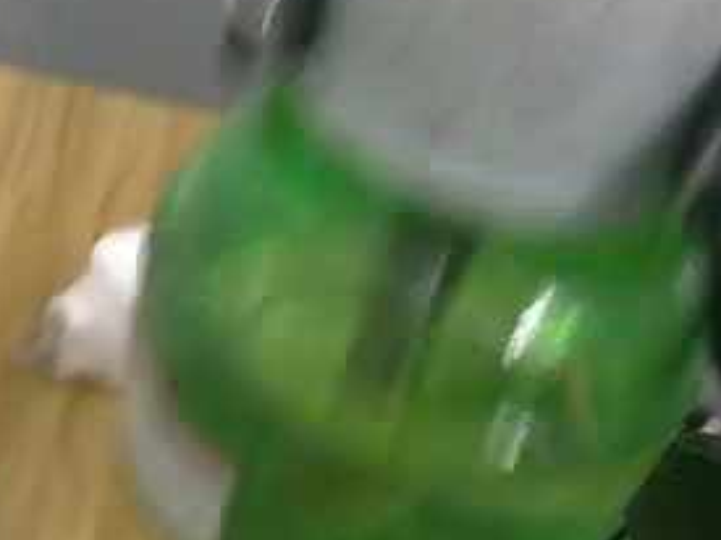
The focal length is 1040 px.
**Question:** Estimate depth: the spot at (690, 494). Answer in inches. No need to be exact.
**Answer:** 4 inches

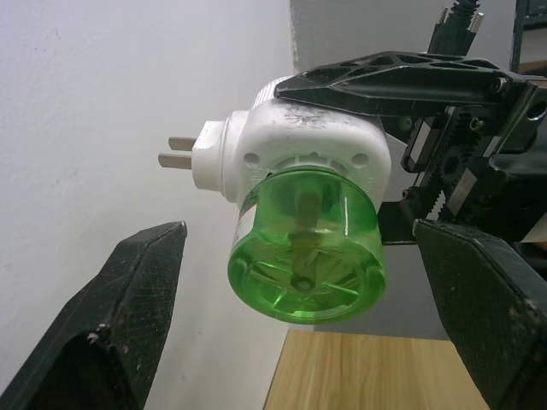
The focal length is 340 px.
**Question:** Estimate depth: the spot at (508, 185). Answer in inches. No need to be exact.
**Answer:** 4 inches

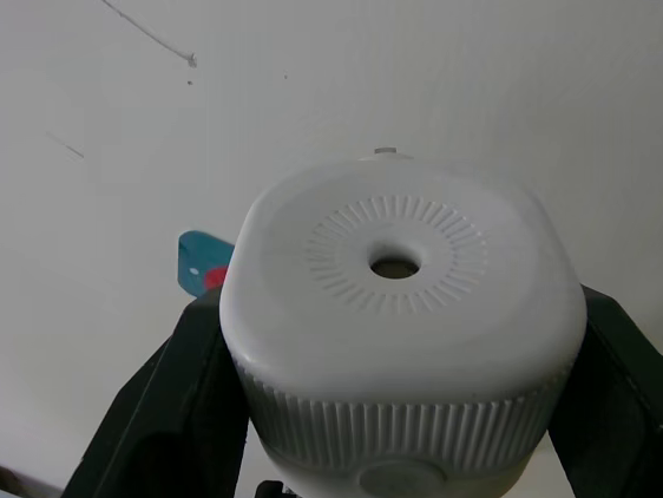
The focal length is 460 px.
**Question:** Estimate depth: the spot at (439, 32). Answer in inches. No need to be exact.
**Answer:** 7 inches

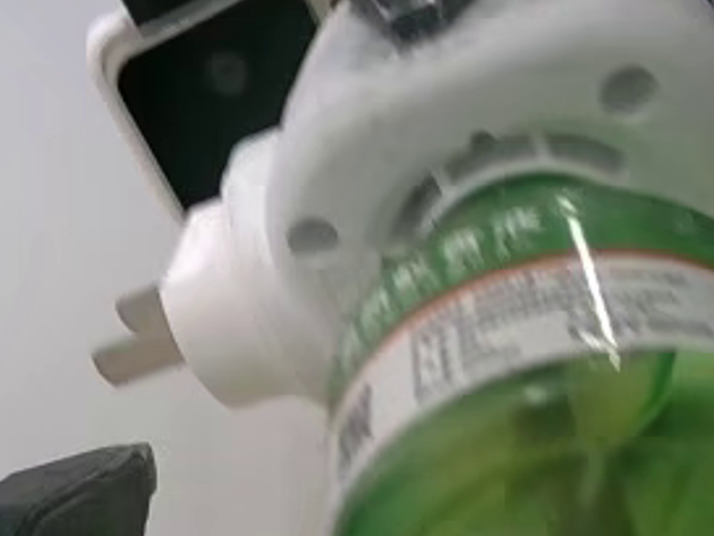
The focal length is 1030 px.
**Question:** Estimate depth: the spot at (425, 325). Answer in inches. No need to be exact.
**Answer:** 3 inches

